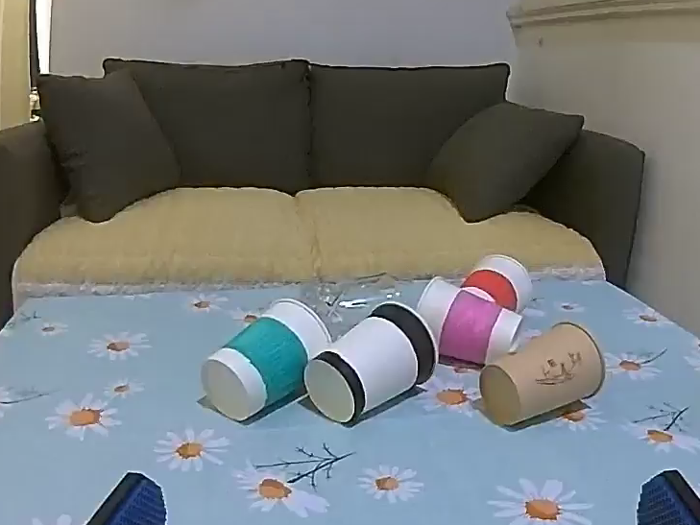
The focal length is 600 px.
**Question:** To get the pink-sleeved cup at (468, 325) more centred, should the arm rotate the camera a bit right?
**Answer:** yes

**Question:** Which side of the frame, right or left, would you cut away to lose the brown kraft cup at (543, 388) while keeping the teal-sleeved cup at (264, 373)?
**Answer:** right

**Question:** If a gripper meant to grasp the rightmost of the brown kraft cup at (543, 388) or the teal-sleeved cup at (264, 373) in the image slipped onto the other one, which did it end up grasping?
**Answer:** the teal-sleeved cup

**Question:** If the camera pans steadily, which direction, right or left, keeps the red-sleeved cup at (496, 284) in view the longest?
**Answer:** right

